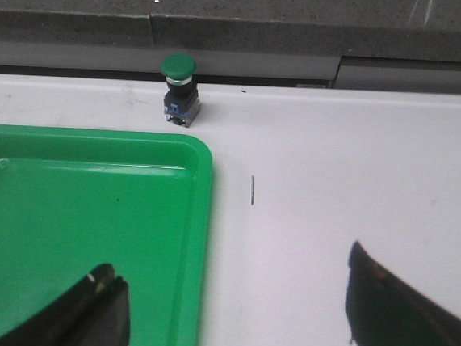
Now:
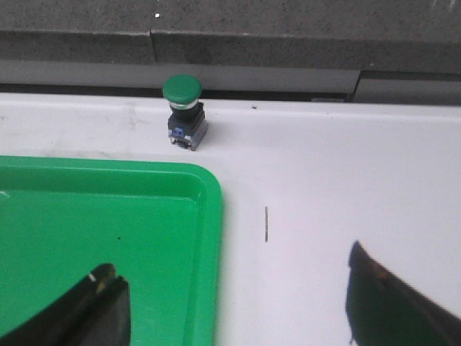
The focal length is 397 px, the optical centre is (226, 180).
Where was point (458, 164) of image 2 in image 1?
[429, 141]
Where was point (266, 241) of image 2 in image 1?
[252, 204]
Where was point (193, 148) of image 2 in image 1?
[187, 125]
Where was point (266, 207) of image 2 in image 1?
[252, 175]
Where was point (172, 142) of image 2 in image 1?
[167, 119]
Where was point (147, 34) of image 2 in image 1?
[147, 17]
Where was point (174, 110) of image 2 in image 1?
[171, 86]
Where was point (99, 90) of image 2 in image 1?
[100, 73]
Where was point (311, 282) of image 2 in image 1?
[293, 239]
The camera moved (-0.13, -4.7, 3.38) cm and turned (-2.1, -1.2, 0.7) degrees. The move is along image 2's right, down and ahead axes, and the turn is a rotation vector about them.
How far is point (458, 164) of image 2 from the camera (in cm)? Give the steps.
Same point in image 1: (429, 141)
Lens distortion: small
Without the rotation = (429, 141) rotated by (2.1, 1.2, -0.7) degrees = (440, 123)
Shift in y = 123 - 164 = -41 px
Pixels from centre = 123 - 180 = -57 px
Depth = (focal length * move down - pixels from centre * move ahead) / shift = (397 * (-4.7) - (-57) * 3.38) / (-41) = (-1865.9 - (-192.66)) / (-41) = -1673.24 / (-41) = 40.8 cm
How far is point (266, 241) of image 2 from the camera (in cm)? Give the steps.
Same point in image 1: (252, 204)
Lens distortion: small
Without the rotation = (252, 204) rotated by (2.1, 1.2, -0.7) degrees = (261, 189)
Shift in y = 189 - 241 = -52 px
Pixels from centre = 189 - 180 = 9 px
Depth = (focal length * move down - pixels from centre * move ahead) / shift = (397 * (-4.7) - 9 * 3.38) / (-52) = (-1865.9 - 30.42) / (-52) = -1896.32 / (-52) = 36.5 cm
